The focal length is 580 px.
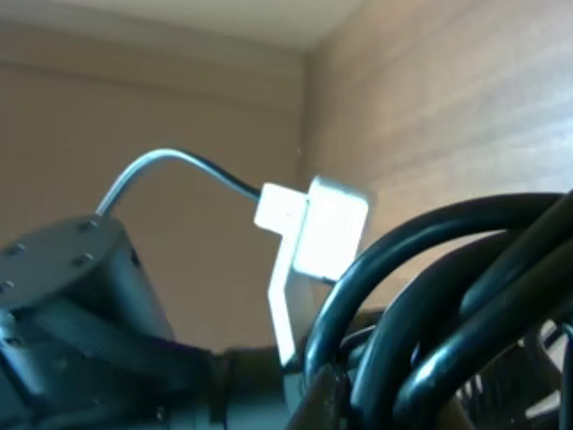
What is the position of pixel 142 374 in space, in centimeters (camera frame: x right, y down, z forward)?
(-5.3, 6.0, 23.3)

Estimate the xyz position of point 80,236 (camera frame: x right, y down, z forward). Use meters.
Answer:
(-0.077, 0.008, 0.237)

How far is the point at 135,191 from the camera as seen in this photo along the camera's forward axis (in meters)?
0.98

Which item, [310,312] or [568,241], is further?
[310,312]

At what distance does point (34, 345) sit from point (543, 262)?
189 millimetres

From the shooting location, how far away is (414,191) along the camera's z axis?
63.8 centimetres

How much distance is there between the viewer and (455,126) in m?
0.56

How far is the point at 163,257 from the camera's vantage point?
0.99 m

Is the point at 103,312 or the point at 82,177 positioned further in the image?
the point at 82,177

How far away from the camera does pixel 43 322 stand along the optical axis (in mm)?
211

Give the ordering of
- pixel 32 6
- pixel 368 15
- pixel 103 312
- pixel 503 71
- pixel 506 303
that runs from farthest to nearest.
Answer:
pixel 32 6 → pixel 368 15 → pixel 503 71 → pixel 103 312 → pixel 506 303

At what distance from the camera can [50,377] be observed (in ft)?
0.73

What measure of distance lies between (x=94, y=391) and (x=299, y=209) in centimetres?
10.0

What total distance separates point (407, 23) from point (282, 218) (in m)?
0.51

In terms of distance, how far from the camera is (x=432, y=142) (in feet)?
1.98

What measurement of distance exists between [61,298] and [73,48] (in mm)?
847

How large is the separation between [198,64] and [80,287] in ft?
2.77

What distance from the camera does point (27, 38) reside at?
94.9cm

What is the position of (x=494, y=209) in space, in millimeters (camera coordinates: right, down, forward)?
(36, -1, 95)

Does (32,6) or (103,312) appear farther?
(32,6)

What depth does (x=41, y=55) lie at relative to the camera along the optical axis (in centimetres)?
95.4

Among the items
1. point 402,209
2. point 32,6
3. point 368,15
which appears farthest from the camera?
point 32,6

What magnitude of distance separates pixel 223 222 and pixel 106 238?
0.78 meters
